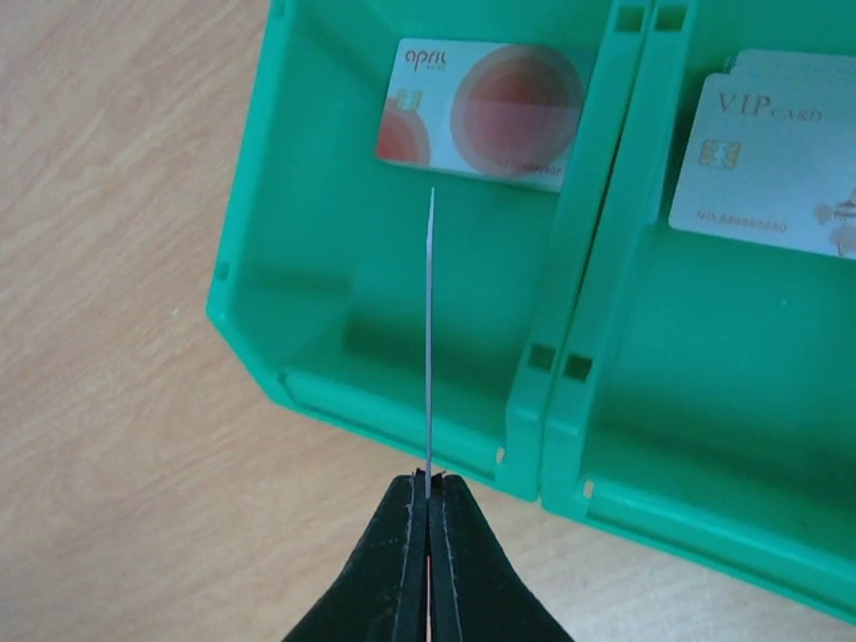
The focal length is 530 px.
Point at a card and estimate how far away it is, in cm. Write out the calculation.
Position in the image: (479, 110)
Opposite edges: (473, 177), (496, 42)
Span in pixels = sqrt((496 - 473)**2 + (177 - 42)**2) = 137 px
Physical span ~ 5.5 cm
Distance = focal length * physical span / span in pixels = 530 * 5.5 / 137 = 21.3 cm
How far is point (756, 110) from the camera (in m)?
0.17
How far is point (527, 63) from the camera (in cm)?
20.8
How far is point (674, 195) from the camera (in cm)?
19.0
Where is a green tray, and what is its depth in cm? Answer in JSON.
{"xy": [316, 300], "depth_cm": 22.4}
